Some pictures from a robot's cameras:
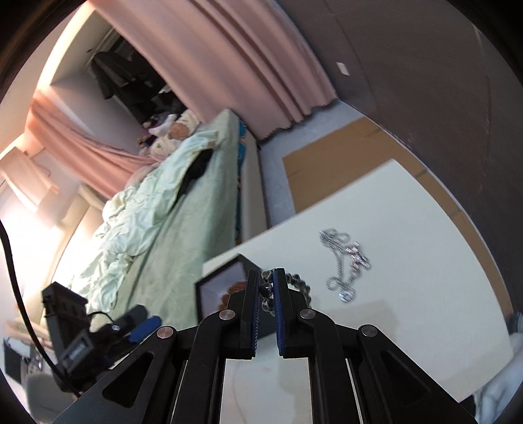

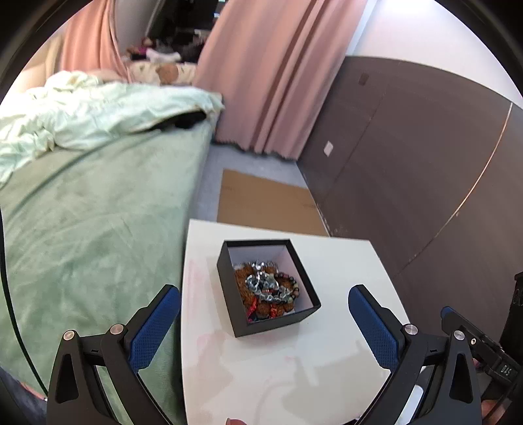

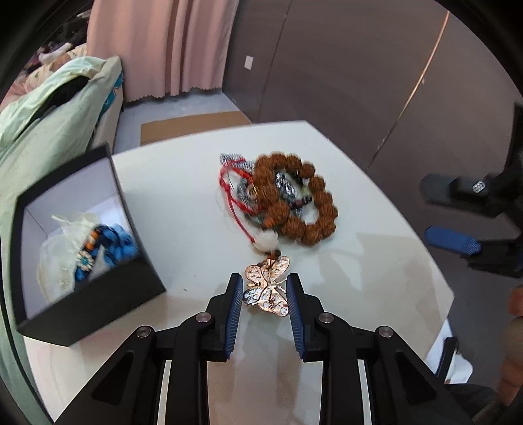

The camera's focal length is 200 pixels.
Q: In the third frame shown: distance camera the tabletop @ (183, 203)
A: Approximately 0.169 m.
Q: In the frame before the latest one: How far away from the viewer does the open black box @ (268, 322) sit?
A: Approximately 0.205 m.
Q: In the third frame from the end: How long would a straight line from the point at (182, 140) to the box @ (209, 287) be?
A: Approximately 1.696 m.
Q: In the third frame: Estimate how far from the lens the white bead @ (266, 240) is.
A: Approximately 0.153 m.
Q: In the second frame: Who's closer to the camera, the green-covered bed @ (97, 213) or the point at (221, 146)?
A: The green-covered bed @ (97, 213).
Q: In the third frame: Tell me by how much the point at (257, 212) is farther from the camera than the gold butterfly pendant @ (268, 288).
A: Approximately 0.035 m.
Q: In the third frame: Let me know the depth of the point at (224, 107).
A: Approximately 1.224 m.
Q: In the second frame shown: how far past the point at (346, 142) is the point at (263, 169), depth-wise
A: Approximately 0.409 m.
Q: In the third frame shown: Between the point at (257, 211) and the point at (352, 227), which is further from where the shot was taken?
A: The point at (352, 227).
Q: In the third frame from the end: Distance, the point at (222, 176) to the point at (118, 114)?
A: Approximately 2.247 m.
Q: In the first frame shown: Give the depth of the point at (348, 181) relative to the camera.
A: Approximately 0.904 m.
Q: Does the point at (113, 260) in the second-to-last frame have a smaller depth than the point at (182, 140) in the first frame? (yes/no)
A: Yes.
